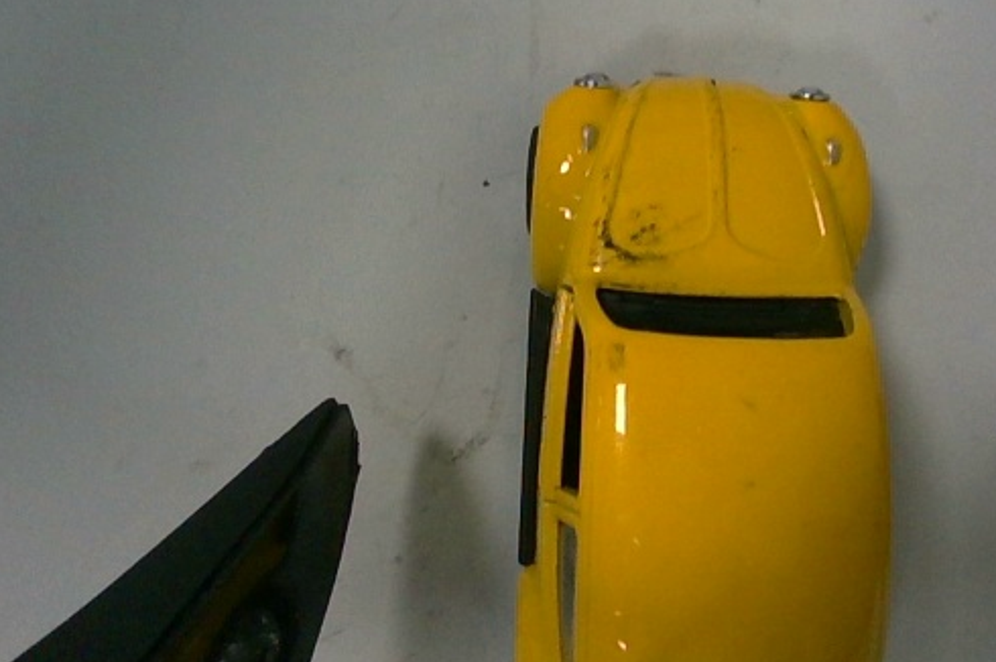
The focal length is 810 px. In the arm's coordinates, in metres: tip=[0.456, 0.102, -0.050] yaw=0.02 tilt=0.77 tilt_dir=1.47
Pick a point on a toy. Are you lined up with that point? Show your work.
Toy: at (712, 399)
Going straight down, the gripper lands at: (645, 406)
Offset right in the picture ~ 0.005 m
Offset up in the picture ~ 0.001 m
Picture right, in the arm's axes = (cos(yaw), sin(yaw)) = (cos(0.02), sin(0.02)) = (1.000, 0.020)
Picture up, in the arm's axes = (-sin(yaw), cos(yaw)) = (-0.020, 1.000)
Move = offset right * picture right + offset up * picture up = 0.005 * (1.000, 0.020) + 0.001 * (-0.020, 1.000) = (0.005, 0.001) m
Goal = tip + move = (0.456, 0.102) + (0.005, 0.001) = (0.461, 0.103) m
Distance to move = sqrt(0.005**2 + 0.001**2) = 0.005 m
Lined up (within 0.02 m)? 0.005 < 0.02, so yes
